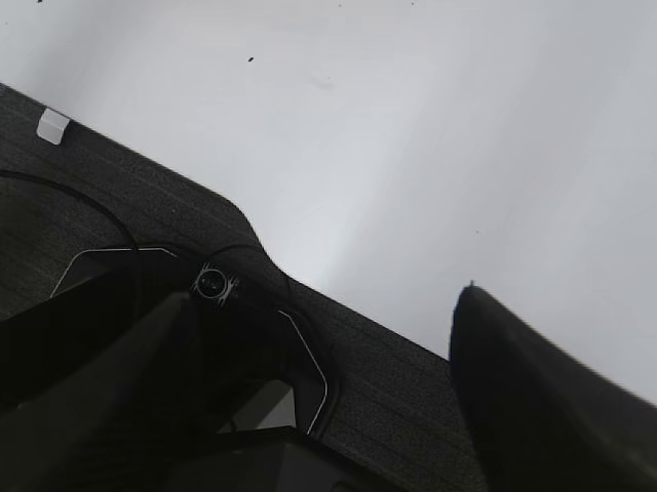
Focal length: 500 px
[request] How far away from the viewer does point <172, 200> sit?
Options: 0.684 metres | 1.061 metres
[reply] 1.061 metres
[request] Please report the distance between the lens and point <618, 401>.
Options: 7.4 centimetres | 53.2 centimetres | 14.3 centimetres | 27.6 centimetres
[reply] 7.4 centimetres
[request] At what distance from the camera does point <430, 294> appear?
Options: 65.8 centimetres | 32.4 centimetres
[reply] 32.4 centimetres
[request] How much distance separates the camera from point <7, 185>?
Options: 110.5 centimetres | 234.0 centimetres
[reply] 110.5 centimetres
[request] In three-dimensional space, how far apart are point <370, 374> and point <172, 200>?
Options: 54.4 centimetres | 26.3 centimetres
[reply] 54.4 centimetres
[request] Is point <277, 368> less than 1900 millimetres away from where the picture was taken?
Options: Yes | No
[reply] Yes
